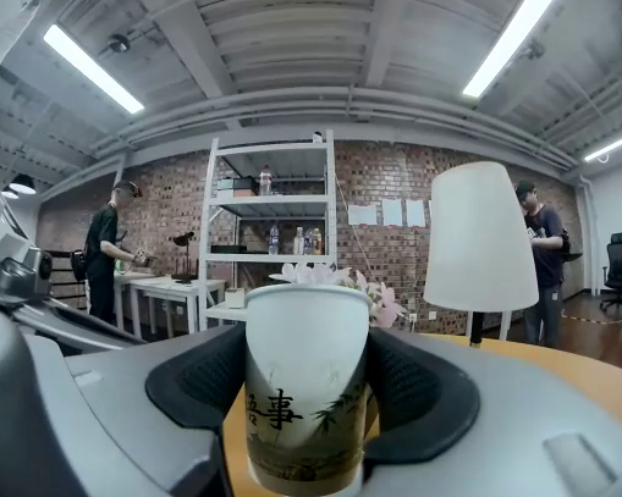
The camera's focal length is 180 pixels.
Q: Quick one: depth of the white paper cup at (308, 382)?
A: 6 centimetres, roughly.
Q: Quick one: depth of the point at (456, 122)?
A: 150 centimetres, roughly.
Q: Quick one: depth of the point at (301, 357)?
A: 6 centimetres, roughly.
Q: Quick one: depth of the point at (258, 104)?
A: 157 centimetres, roughly.
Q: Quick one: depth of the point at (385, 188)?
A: 183 centimetres, roughly.
